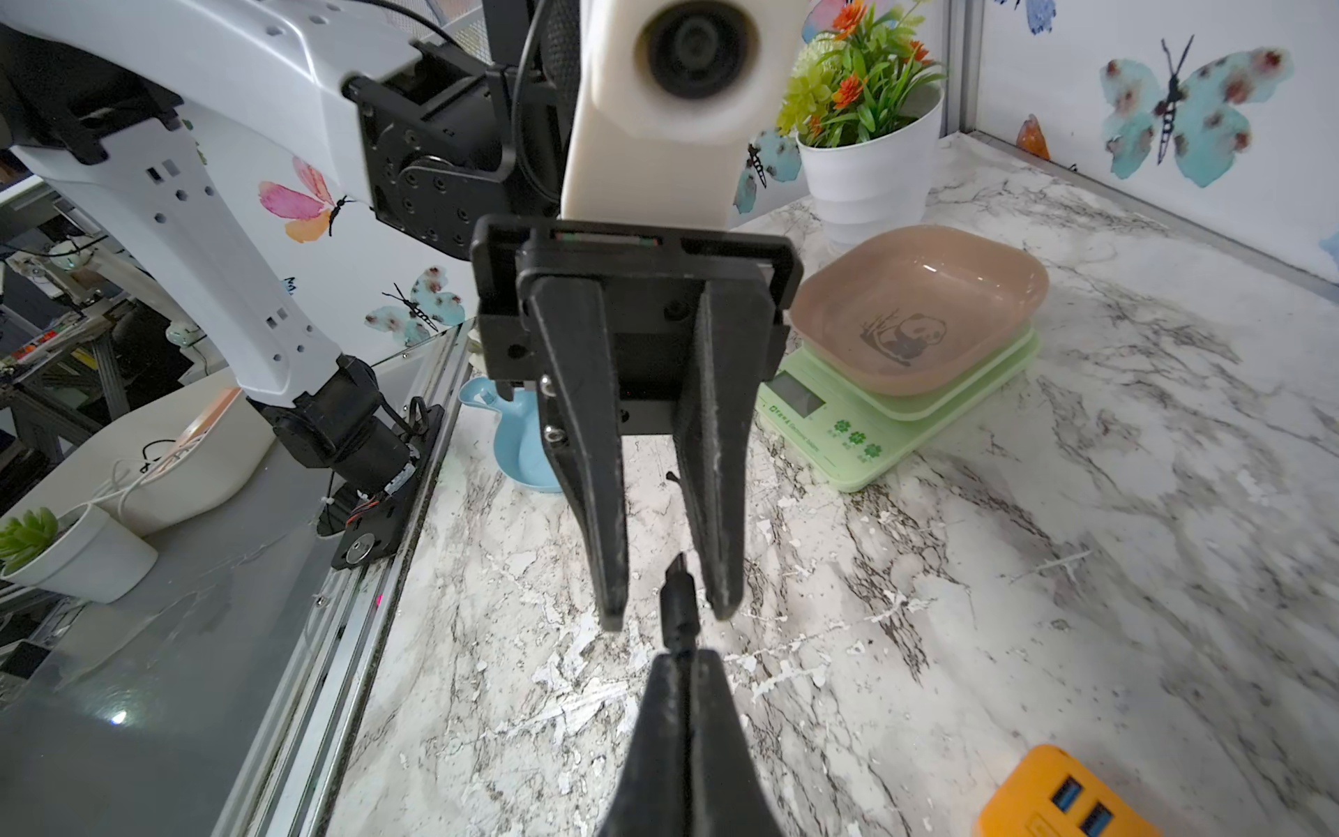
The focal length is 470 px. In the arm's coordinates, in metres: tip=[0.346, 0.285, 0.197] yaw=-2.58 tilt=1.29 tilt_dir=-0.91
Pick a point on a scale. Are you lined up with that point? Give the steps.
Scale: pixel (855, 427)
Where the gripper would land, going straight down: (799, 833)
Error right in the picture ≈ 0.079 m
Error up in the picture ≈ 0.202 m
Picture right, in the arm's axes = (cos(yaw), sin(yaw)) = (cos(-2.58), sin(-2.58)) = (-0.846, -0.533)
Picture up, in the arm's axes = (-sin(yaw), cos(yaw)) = (0.533, -0.846)
Move = error right × picture right + error up × picture up = 0.079 × (-0.846, -0.533) + 0.202 × (0.533, -0.846) = (0.041, -0.213) m
Target = tip + move = (0.346, 0.285) + (0.041, -0.213) = (0.387, 0.072) m
Length of the move = √(0.041² + (-0.213)²) = 0.217 m
Lined up (within 0.02 m)? 0.217 ≥ 0.02, so no
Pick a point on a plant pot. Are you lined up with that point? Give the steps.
Plant pot: pixel (869, 182)
Where the gripper would land, going straight down: (799, 833)
Error right in the picture ≈ 0.148 m
Error up in the picture ≈ 0.408 m
Picture right, in the arm's axes = (cos(yaw), sin(yaw)) = (cos(-2.58), sin(-2.58)) = (-0.846, -0.533)
Picture up, in the arm's axes = (-sin(yaw), cos(yaw)) = (0.533, -0.846)
Move = error right × picture right + error up × picture up = 0.148 × (-0.846, -0.533) + 0.408 × (0.533, -0.846) = (0.092, -0.424) m
Target = tip + move = (0.346, 0.285) + (0.092, -0.424) = (0.438, -0.139) m
Length of the move = √(0.092² + (-0.424)²) = 0.434 m
Lined up (within 0.02 m)? 0.434 ≥ 0.02, so no
